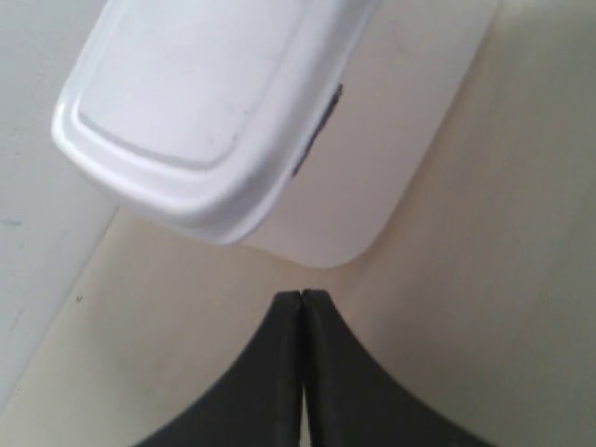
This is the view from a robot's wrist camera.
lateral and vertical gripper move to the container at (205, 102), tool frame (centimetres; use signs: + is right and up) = (-2.7, 5.3)
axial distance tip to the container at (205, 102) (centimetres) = 2.7
